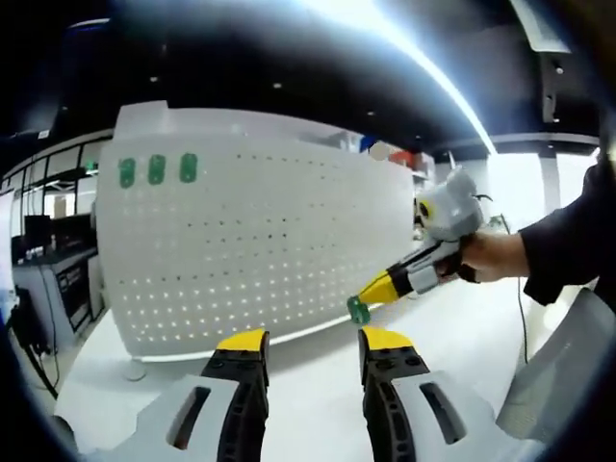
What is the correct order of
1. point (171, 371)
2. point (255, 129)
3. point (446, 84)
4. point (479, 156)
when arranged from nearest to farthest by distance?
point (171, 371)
point (446, 84)
point (255, 129)
point (479, 156)

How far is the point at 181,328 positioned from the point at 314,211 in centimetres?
31.0

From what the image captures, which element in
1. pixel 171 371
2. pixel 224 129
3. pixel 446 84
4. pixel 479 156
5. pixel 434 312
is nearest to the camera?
pixel 171 371

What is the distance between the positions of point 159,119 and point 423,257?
3.047m

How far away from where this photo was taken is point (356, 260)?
17.02 inches

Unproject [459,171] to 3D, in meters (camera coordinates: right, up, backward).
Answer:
(0.170, 0.072, -0.182)

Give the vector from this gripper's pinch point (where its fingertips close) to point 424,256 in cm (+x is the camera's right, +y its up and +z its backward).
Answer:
(14.6, 2.3, -10.6)

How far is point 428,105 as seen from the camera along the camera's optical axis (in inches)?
96.41

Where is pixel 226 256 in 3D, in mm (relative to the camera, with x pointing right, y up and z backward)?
(-130, -34, -293)

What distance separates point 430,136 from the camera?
3.494 metres

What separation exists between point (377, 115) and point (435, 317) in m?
3.429

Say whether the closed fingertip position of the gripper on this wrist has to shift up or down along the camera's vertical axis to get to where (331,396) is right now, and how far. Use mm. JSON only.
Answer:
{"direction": "down", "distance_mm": 169}

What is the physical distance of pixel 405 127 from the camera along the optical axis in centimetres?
324.3

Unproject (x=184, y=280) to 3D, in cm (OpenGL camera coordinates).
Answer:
(-19.2, -6.9, -26.0)

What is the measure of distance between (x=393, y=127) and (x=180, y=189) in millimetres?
3980

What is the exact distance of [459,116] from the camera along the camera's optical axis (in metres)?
2.602

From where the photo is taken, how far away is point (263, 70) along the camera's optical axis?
174.6 centimetres

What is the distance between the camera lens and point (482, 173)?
380.4 centimetres

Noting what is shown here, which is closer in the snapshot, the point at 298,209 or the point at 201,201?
the point at 201,201

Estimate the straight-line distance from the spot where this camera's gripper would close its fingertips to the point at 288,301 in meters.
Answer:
0.245

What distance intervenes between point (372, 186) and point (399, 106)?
315.7 centimetres

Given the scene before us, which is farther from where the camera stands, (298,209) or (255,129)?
(255,129)

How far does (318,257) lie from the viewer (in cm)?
38.0

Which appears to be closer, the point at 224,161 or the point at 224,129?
the point at 224,161

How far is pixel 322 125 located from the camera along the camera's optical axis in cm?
310.3

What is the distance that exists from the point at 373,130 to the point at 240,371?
4067 millimetres

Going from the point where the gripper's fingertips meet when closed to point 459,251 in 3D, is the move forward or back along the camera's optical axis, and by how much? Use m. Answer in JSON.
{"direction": "forward", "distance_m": 0.052}
